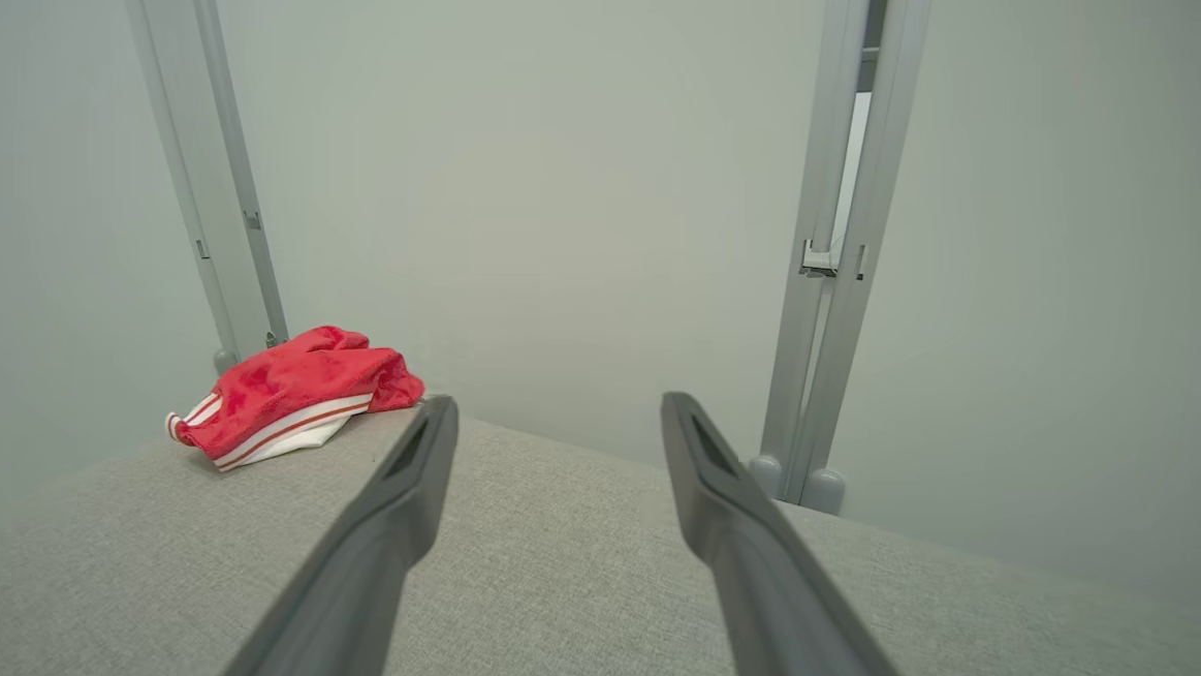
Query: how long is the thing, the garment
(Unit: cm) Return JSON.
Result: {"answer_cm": 19.4}
